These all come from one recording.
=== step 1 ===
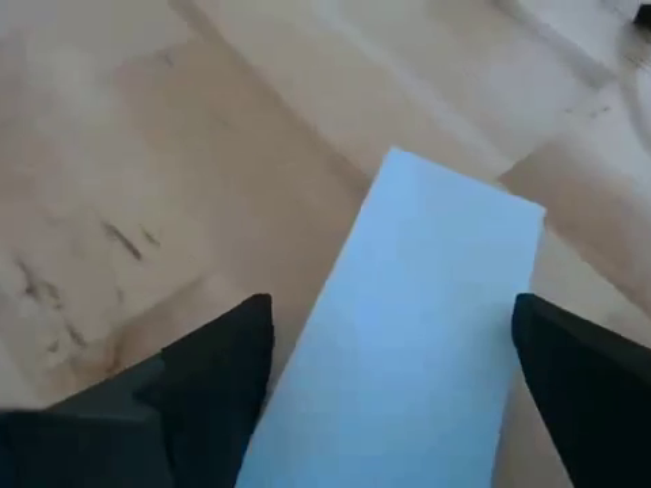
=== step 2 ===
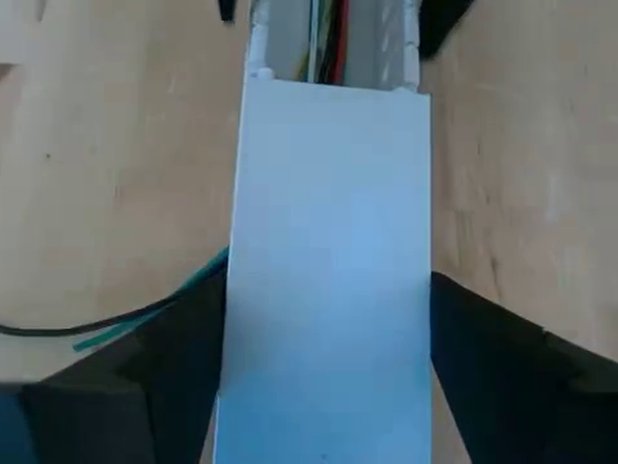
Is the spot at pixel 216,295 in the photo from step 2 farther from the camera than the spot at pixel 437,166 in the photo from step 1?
No
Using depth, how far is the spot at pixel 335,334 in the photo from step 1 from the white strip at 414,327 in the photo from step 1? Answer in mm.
20 mm
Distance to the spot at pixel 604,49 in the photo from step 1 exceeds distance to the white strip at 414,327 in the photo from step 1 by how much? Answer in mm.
66 mm
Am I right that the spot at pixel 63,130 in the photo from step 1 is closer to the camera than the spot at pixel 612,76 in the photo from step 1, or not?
Yes
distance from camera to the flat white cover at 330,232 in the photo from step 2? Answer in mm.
101 mm
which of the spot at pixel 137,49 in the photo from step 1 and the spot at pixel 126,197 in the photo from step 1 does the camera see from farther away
The spot at pixel 137,49 in the photo from step 1
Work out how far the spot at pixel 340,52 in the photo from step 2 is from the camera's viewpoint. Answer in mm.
131 mm
